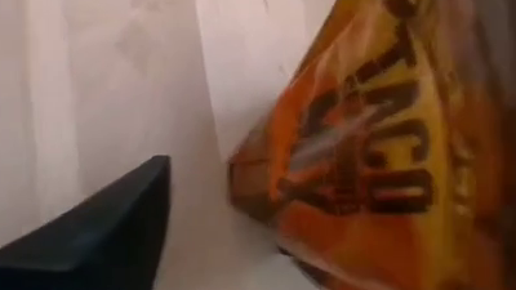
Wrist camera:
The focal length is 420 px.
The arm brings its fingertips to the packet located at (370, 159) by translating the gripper 1.5 cm to the right, 2.0 cm up and 2.9 cm back.
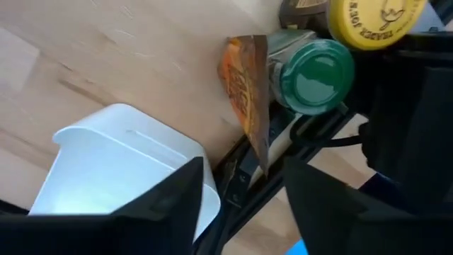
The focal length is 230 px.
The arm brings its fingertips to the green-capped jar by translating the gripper 4.0 cm to the right, 3.8 cm up and 3.4 cm forward.
